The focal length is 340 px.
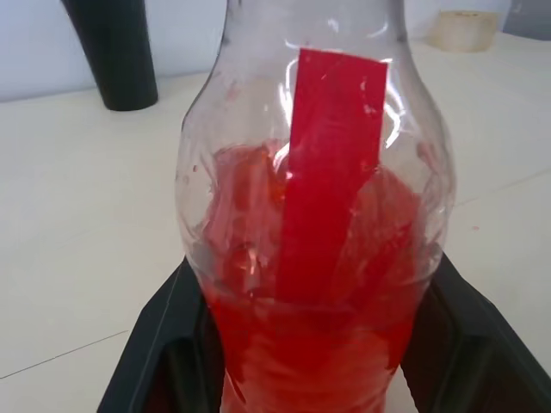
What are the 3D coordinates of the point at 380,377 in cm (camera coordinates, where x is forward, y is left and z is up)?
(7.0, -2.2, -3.5)

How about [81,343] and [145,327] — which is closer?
[145,327]

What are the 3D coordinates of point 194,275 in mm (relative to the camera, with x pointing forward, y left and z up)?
(71, 17, -14)

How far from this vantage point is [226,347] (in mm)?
68

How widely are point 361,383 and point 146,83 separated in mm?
389

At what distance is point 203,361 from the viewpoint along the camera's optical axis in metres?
0.063

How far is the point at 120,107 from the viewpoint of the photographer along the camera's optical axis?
38.7 centimetres

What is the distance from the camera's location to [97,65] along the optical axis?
363 millimetres

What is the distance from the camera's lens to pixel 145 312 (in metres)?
0.067

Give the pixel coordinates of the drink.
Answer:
[311,335]

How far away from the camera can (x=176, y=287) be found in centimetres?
7.0

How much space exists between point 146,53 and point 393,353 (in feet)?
1.285

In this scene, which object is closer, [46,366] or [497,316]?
[497,316]

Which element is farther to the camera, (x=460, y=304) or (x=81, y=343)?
(x=81, y=343)

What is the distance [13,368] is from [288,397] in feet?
0.483

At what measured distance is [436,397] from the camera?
0.066 meters

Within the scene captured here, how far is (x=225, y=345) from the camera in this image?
6.7 centimetres
